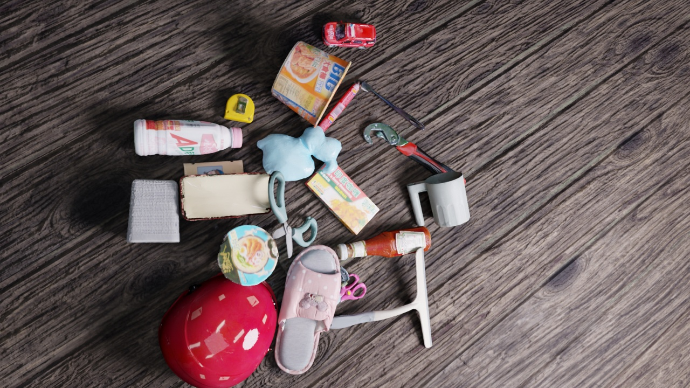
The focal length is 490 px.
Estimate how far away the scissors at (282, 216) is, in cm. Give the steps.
Edges: (269, 179), (313, 241)
Actual size across the line of sight ≈ 15.1 cm
Size in the image = √((313 - 269)² + (241 - 179)²) = 76 px
Depth = focal length · actual size / size in the image = 490 · 15.1 / 76 = 97.4 cm
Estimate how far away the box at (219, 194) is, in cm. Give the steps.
Edges: (179, 198), (268, 194)
Actual size across the line of sight ≈ 16.9 cm
Size in the image = √((268 - 179)² + (198 - 194)²) = 89 px
Depth = focal length · actual size / size in the image = 490 · 16.9 / 89 = 93.0 cm
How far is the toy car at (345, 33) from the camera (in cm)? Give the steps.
Edges: (322, 33), (375, 36)
Actual size across the line of sight ≈ 11.6 cm
Size in the image = √((375 - 322)² + (36 - 33)²) = 53 px
Depth = focal length · actual size / size in the image = 490 · 11.6 / 53 = 107.2 cm
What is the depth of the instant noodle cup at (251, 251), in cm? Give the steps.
Edges: (248, 225), (248, 286)
Actual size across the line of sight ≈ 11.8 cm
Size in the image = 286 - 225 = 61 px
Depth = focal length · actual size / size in the image = 490 · 11.8 / 61 = 94.8 cm
